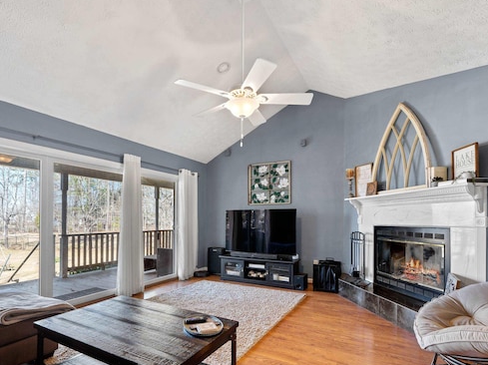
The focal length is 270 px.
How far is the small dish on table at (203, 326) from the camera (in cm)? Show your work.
Edge pixels: (183, 327), (223, 326)
Actual size ≈ 26.6 cm
Size in pixels = √((223 − 183)² + (327 − 326)²) = 40 px
Distance from the camera = focal length × actual size ÷ size in pixels = 270 × 26.6 ÷ 40 = 179.6 cm
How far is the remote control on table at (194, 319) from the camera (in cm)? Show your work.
Edge pixels: (183, 321), (207, 318)
Actual size ≈ 16.4 cm
Size in pixels = √((207 − 183)² + (321 − 318)²) = 24 px
Distance from the camera = focal length × actual size ÷ size in pixels = 270 × 16.4 ÷ 24 = 184.5 cm
